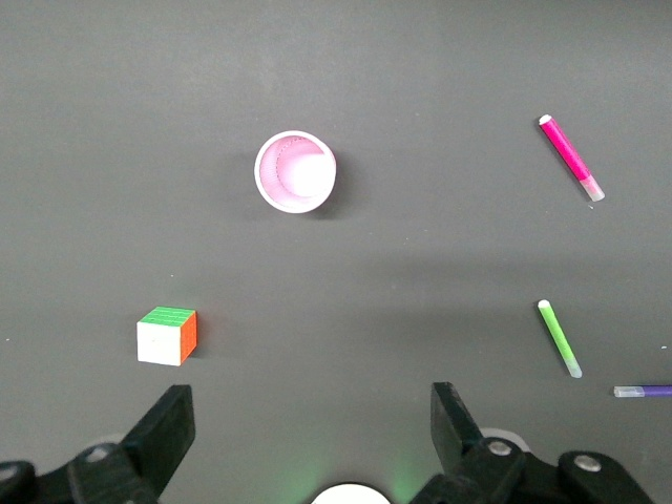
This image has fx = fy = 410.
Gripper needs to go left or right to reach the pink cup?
left
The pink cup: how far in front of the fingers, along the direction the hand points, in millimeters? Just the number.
391
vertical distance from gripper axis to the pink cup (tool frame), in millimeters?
up 150
